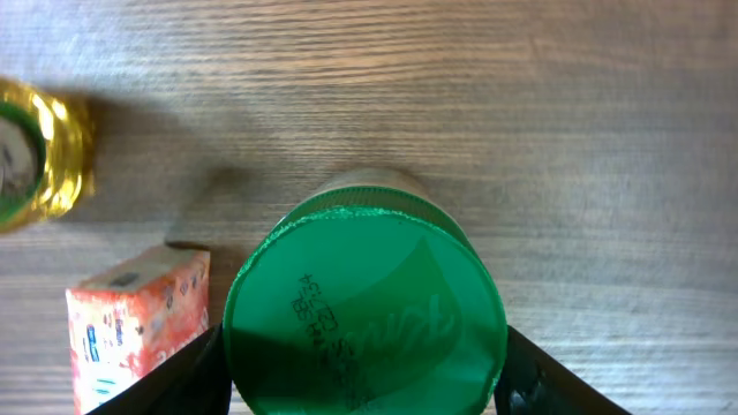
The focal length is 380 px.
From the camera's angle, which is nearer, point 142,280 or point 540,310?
point 142,280

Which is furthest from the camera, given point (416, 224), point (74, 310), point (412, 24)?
point (412, 24)

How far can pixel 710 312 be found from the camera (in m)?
0.170

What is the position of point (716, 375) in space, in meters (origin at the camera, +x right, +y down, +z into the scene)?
(0.166, 0.080, 0.175)

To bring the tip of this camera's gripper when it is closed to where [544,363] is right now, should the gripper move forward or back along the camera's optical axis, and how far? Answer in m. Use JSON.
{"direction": "back", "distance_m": 0.024}

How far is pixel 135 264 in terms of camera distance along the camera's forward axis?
144mm

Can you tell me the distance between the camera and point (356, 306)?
82mm

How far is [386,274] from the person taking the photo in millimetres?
80

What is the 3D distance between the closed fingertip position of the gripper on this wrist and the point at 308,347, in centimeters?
1.7

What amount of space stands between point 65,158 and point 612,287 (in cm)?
24.5

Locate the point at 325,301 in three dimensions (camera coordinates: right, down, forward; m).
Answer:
(-0.009, 0.021, 0.081)

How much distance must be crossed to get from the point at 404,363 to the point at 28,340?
0.204 m

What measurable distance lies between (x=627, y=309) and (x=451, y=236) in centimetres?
14.4

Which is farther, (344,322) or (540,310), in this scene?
(540,310)

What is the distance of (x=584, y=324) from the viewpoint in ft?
0.566

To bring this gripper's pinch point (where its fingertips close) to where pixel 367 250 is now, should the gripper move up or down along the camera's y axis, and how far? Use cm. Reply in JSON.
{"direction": "up", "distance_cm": 2.6}

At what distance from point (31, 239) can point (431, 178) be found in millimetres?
188

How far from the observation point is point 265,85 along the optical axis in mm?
157

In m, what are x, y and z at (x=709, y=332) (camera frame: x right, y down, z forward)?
(0.159, 0.058, 0.171)

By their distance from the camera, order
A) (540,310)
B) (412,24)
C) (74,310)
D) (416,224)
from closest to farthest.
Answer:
(416,224)
(74,310)
(412,24)
(540,310)

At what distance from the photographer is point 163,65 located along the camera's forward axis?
0.514 ft

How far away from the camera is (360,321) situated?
0.272ft

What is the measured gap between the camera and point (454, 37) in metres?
0.151

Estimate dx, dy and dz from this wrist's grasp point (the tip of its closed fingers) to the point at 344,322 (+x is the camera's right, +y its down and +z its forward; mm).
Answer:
(-4, -9, -12)

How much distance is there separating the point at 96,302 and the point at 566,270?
0.184 metres

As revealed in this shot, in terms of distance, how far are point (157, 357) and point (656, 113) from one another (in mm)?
217

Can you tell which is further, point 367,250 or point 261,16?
point 261,16
